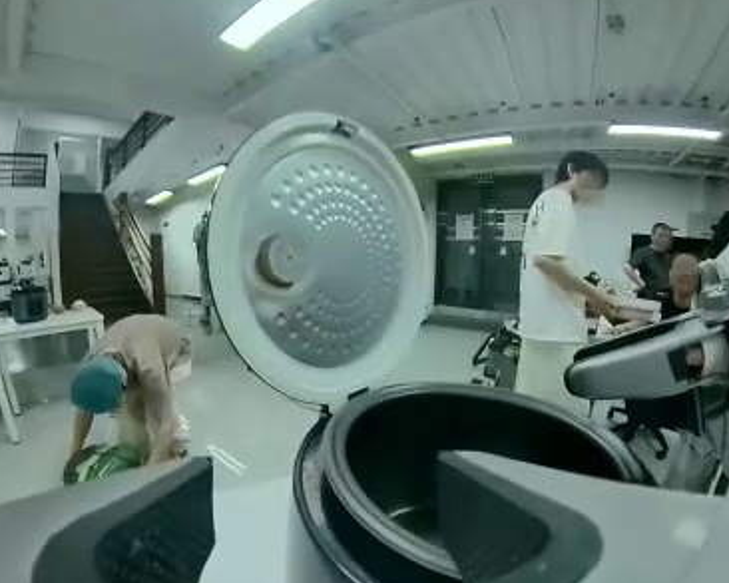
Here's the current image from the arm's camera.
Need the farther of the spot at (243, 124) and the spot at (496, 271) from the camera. the spot at (496, 271)
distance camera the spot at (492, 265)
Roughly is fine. 4.9 m
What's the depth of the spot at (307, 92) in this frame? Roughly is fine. 2.8 m
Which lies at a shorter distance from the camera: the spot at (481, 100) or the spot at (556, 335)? the spot at (556, 335)
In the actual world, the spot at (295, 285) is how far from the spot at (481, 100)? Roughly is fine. 3.6 m
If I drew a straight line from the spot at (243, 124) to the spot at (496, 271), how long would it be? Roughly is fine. 4.3 m
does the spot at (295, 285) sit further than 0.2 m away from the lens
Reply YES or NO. YES
